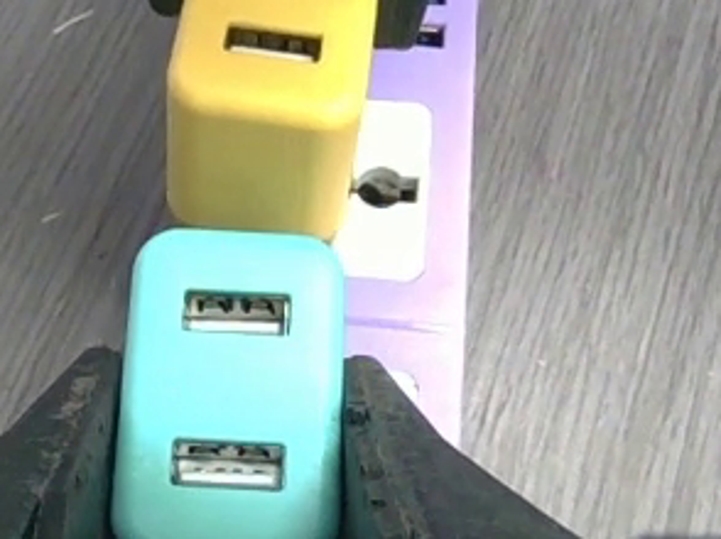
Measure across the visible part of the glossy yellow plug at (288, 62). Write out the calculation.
Physical span ≈ 2.5 cm
Opposite edges: (174, 46), (369, 74)
Span in pixels = √((369 − 174)² + (74 − 46)²) = 197 px
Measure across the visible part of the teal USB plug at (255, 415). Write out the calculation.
Physical span ≈ 2.5 cm
Opposite edges: (122, 409), (340, 419)
Span in pixels = √((340 − 122)² + (419 − 409)²) = 218 px
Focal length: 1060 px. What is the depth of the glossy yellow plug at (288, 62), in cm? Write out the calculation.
Depth = focal length × physical span / span in pixels = 1060 × 2.5 / 197 = 13.5 cm
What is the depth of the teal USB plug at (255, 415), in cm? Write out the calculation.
Depth = focal length × physical span / span in pixels = 1060 × 2.5 / 218 = 12.2 cm
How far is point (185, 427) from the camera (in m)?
0.118
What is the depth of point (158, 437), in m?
0.118
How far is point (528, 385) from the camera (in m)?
0.202
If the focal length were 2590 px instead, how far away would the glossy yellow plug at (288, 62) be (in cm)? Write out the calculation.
Depth = focal length × physical span / span in pixels = 2590 × 2.5 / 197 = 32.9 cm
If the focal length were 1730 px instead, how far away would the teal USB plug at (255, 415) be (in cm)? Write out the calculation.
Depth = focal length × physical span / span in pixels = 1730 × 2.5 / 218 = 19.8 cm
